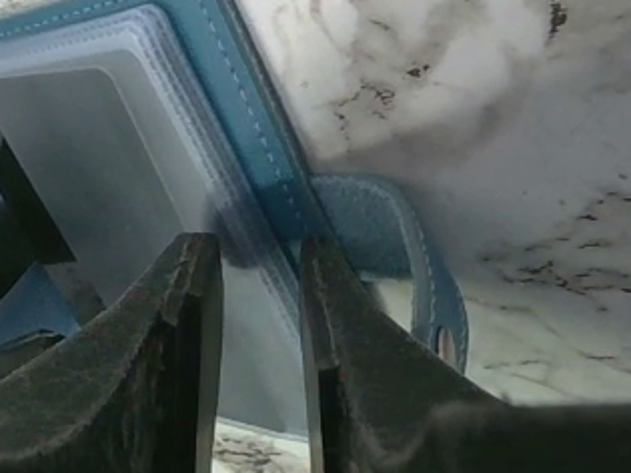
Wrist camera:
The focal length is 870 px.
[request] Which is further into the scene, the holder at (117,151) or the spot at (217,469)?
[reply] The spot at (217,469) is further.
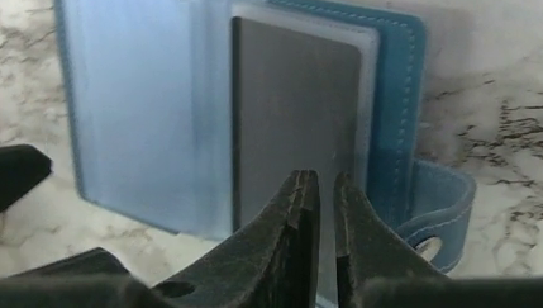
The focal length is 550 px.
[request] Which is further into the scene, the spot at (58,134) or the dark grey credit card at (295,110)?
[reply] The spot at (58,134) is further.
